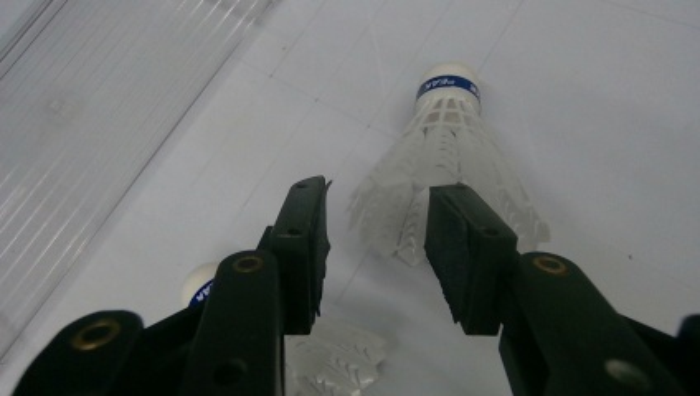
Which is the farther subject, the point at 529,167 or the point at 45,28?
the point at 45,28

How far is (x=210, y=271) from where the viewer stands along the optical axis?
13.9cm

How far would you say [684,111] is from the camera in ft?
0.468

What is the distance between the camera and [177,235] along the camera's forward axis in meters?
0.170

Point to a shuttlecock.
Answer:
(449, 155)

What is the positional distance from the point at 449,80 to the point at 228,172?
109mm

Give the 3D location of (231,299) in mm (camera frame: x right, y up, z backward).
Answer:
(-21, -18, -64)

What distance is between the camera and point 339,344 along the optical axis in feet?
0.473

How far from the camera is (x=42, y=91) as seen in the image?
0.208 m

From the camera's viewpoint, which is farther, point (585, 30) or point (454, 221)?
point (585, 30)

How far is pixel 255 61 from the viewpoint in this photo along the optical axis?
0.615 feet

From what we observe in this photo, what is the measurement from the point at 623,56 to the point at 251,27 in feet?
0.585

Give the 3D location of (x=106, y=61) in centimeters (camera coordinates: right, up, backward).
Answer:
(-14.0, 7.9, -20.5)

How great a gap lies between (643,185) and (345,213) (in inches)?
4.64

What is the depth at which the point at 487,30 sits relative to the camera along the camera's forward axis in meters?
0.168

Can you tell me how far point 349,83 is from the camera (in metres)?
0.174

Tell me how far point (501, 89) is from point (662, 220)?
8.0cm

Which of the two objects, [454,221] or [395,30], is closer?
[454,221]
